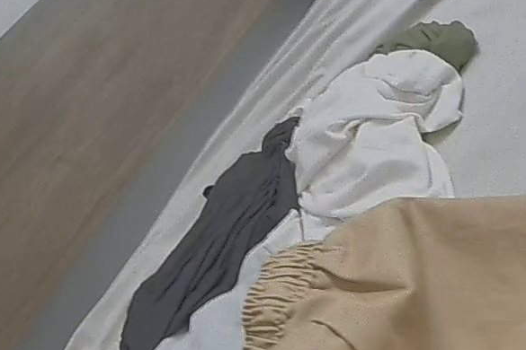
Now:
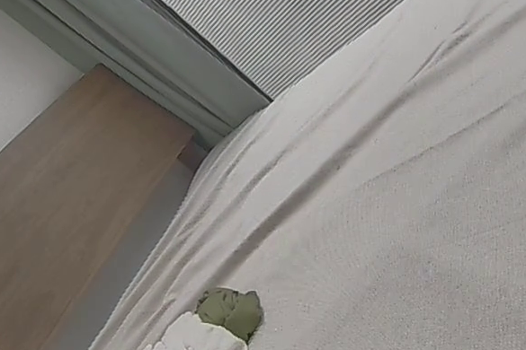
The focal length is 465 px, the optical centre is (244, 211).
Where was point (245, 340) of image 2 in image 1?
[457, 69]
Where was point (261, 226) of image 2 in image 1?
out of view
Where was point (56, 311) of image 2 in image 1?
[174, 101]
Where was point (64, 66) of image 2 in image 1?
out of view
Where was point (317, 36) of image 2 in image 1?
out of view
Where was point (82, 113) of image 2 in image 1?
out of view
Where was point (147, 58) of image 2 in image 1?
out of view
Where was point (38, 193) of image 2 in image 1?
out of view
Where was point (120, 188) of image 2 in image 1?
out of view
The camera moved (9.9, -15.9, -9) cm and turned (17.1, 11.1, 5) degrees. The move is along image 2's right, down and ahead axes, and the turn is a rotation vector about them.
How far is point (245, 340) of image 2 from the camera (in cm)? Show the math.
Match in image 1: (457, 69)
Lens distortion: too large to triangulate
Depth by eye ~ 51.2 cm
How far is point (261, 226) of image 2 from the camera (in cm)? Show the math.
Match in image 1: out of view, so can't triangulate
Depth by eye ~ 67.2 cm
